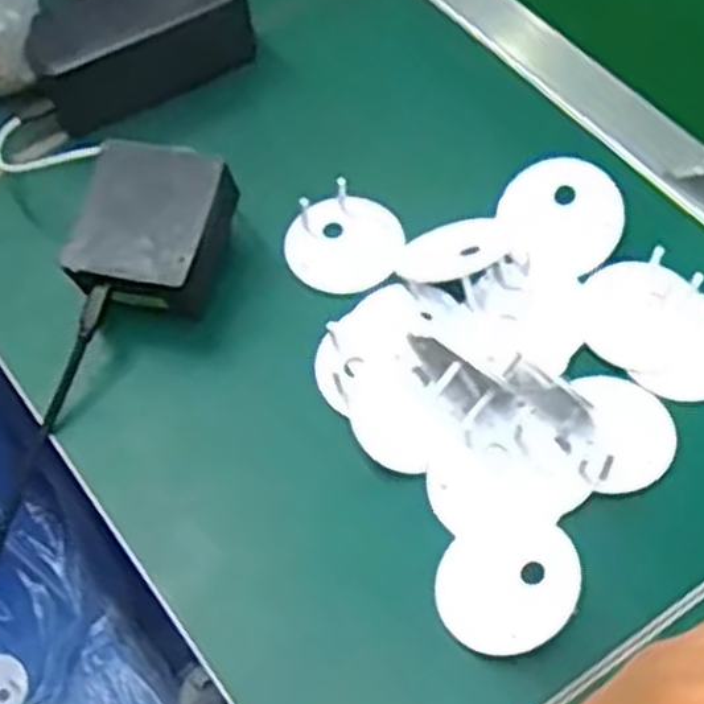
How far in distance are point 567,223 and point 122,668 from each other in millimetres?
558

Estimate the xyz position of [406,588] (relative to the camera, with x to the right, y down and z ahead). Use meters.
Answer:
(0.024, 0.103, 0.430)

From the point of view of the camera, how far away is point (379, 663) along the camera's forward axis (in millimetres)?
413

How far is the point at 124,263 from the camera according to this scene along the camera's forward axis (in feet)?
1.652

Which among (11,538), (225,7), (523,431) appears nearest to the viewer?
(523,431)

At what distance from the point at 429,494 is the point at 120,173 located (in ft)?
0.706

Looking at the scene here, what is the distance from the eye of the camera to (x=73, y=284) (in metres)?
0.526

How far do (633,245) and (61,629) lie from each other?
593 mm

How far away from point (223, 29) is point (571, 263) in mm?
245

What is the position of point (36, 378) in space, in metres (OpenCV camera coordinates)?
(-0.164, 0.015, 0.524)

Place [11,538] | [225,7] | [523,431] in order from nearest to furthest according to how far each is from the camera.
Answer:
[523,431]
[225,7]
[11,538]

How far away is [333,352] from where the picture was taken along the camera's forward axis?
1.636 feet

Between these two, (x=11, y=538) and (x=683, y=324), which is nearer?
(x=683, y=324)

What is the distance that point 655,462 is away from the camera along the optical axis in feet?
1.531

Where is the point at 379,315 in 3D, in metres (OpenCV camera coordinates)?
(0.014, -0.017, 0.508)

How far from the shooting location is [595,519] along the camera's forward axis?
1.474 feet

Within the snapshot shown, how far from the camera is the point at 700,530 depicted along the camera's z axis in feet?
1.473

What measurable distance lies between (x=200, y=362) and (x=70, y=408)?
2.71 inches

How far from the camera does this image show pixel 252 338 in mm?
515

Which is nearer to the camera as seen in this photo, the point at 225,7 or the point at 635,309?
the point at 635,309

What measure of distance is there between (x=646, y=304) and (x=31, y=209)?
321 millimetres

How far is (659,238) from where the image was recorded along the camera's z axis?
511 mm
